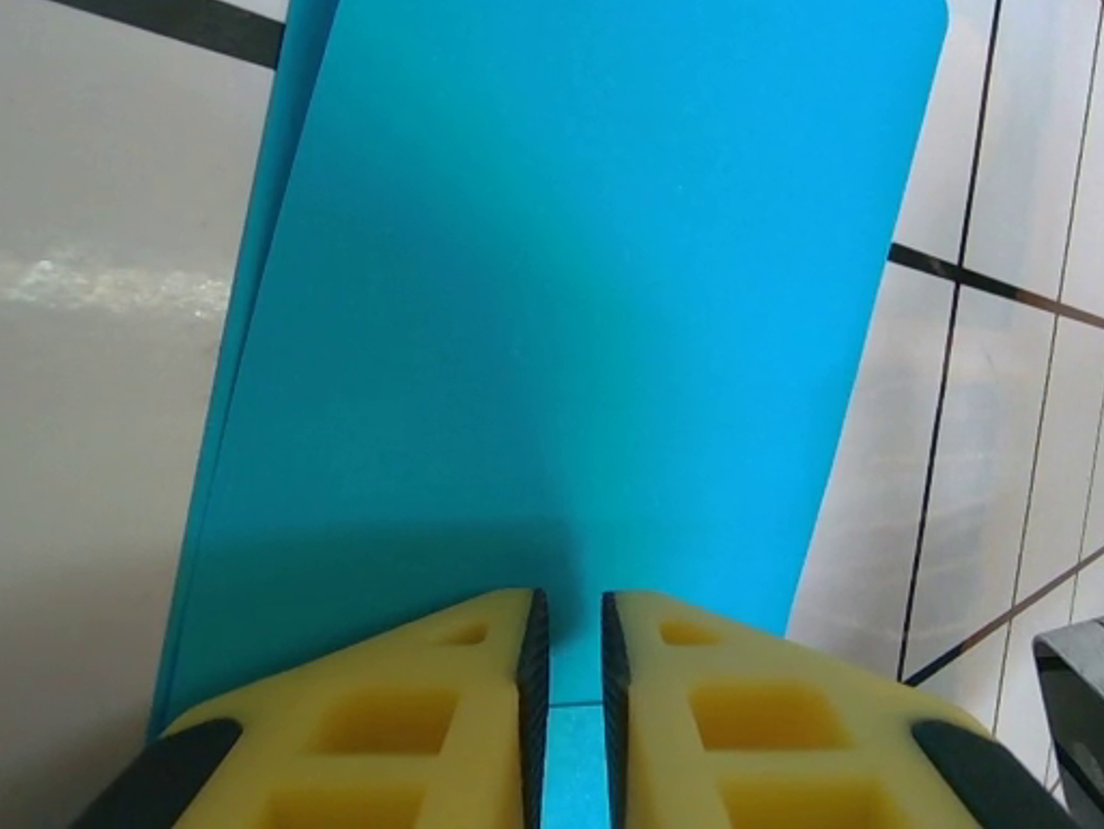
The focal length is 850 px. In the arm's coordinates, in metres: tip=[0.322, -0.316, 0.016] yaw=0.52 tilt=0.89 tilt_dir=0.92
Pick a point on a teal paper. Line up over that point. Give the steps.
Teal paper: pixel (592, 199)
Where the gripper would land: (535, 609)
Gap right in the picture ≈ 0.009 m
Gap up in the picture ≈ 0.047 m
Picture right, in the arm's axes = (cos(yaw), sin(yaw)) = (cos(0.52), sin(0.52)) = (0.868, 0.497)
Picture up, in the arm's axes = (-sin(yaw), cos(yaw)) = (-0.497, 0.868)
Move = gap right · picture right + gap up · picture up = 0.009 · (0.868, 0.497) + 0.047 · (-0.497, 0.868) = (-0.016, 0.045) m
Goal = tip + move = (0.322, -0.316) + (-0.016, 0.045) = (0.306, -0.271) m
Distance to move = √((-0.016)² + 0.045²) = 0.048 m
Lined up before moving (within 0.02 m)? 0.048 ≥ 0.02, so no
